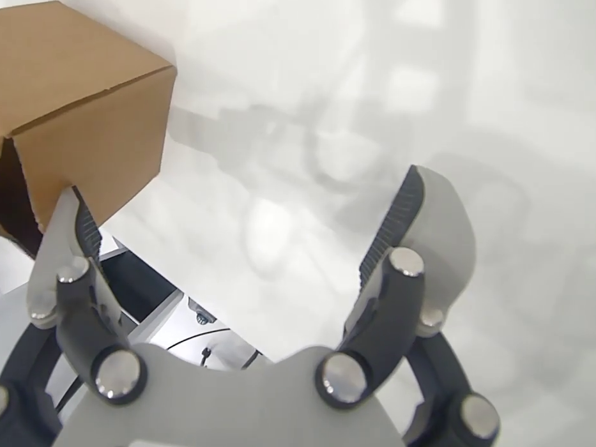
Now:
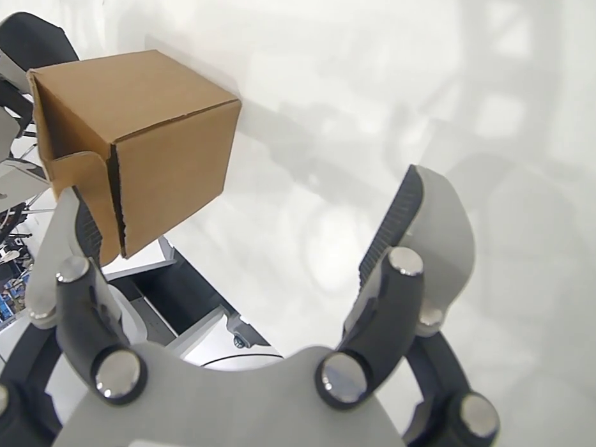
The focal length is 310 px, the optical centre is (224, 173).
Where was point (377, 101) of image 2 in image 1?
[322, 57]
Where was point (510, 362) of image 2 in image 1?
[463, 320]
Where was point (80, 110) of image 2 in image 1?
out of view
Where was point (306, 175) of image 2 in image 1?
[249, 148]
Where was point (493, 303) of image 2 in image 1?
hidden
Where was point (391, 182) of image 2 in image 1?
[341, 149]
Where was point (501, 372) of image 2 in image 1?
[455, 331]
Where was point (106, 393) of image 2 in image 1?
on the gripper
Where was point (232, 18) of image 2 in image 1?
out of view
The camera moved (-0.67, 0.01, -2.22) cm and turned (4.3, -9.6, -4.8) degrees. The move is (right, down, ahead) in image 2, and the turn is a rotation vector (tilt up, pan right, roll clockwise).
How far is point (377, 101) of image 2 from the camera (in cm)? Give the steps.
In image 1: (322, 57)
Lens distortion: small
With the camera's turn undone = (322, 57) rotated by (-4.3, 9.6, 4.8) degrees = (389, 87)
Parallax in y = 87 - 101 = -14 px
Pixels from centre = 87 - 173 = -86 px
Depth = (focal length × move down - pixels from centre × move ahead) / parallax = (310 × 0.01 - (-86) × (-2.22)) / (-14) = (3.1 - 190.92) / (-14) = -187.82 / (-14) = 13.4 cm
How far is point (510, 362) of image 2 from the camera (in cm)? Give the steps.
In image 1: (463, 320)
Lens distortion: too large to triangulate
Depth ≈ 14.0 cm
